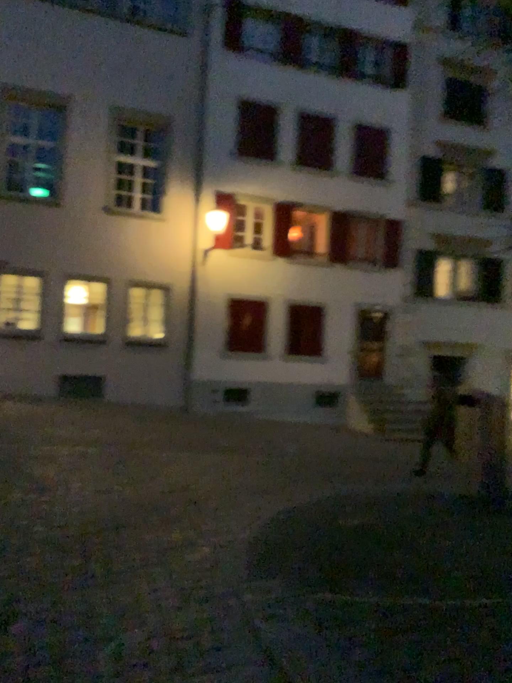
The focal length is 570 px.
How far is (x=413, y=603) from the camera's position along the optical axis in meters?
3.04

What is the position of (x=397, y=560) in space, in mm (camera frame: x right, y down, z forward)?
(936, 1487, 3770)

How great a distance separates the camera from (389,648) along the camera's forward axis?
2.48 metres

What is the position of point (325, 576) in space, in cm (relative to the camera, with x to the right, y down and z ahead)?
(41, 142, 337)

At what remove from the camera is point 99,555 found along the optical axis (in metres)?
3.64

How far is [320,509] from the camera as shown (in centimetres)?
477

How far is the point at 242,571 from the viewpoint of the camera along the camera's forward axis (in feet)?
11.4

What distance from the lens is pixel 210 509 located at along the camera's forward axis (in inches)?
191

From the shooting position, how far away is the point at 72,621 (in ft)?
8.97

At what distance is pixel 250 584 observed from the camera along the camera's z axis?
324 centimetres

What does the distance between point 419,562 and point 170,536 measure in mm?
1725

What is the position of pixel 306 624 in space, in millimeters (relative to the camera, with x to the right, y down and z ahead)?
(240, 1349, 2666)

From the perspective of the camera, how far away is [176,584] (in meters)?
3.28

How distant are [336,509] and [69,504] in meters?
2.19
